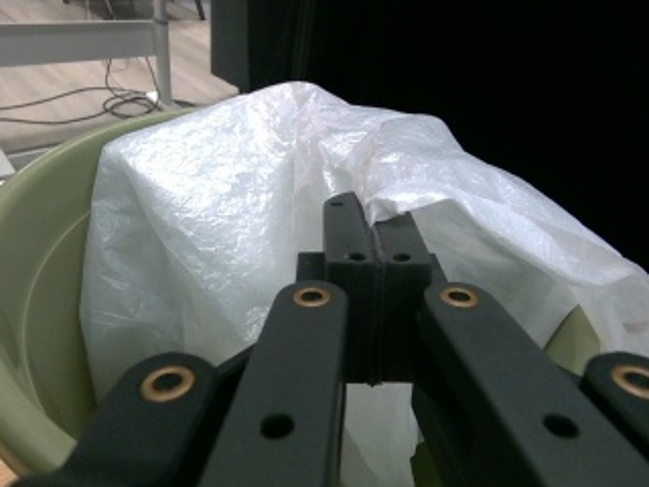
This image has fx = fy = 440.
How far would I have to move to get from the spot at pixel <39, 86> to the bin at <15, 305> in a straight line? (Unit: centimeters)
Approx. 238.0cm.

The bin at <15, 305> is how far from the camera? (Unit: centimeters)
Approx. 14.8cm.

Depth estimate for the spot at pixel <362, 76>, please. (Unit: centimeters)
Approx. 161.7cm.

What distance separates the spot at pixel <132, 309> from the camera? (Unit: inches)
Approx. 6.9in.

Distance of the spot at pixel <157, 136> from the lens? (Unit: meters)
Approx. 0.184m.

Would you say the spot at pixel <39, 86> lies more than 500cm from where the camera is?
Nope.

